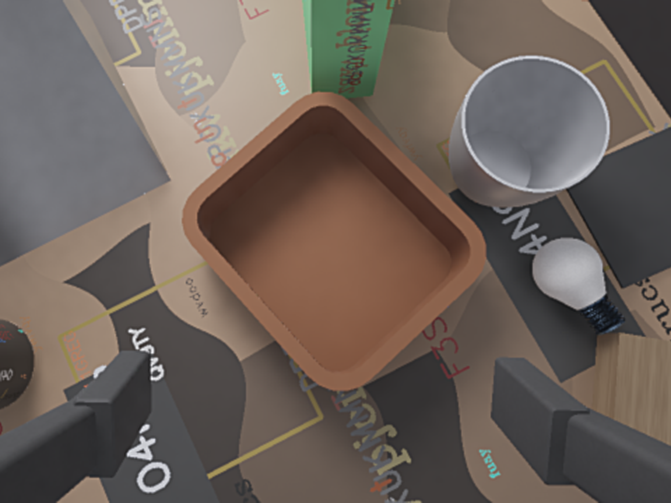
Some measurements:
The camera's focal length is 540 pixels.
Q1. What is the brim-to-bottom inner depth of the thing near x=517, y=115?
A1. 63 millimetres

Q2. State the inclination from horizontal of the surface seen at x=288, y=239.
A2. 0 deg

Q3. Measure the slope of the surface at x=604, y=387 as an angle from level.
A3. 90 deg

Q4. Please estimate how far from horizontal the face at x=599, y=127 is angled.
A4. 88 deg

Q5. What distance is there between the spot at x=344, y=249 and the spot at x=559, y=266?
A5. 115 millimetres

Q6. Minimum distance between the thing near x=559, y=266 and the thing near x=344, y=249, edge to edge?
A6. 33 millimetres

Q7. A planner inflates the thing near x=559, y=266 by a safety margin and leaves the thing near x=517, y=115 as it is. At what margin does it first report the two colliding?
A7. 25 millimetres

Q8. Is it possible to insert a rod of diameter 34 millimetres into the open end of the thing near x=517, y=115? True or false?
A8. True

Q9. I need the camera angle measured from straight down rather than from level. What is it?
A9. 11 deg

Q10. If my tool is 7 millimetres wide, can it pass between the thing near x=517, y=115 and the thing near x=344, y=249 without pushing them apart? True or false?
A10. True

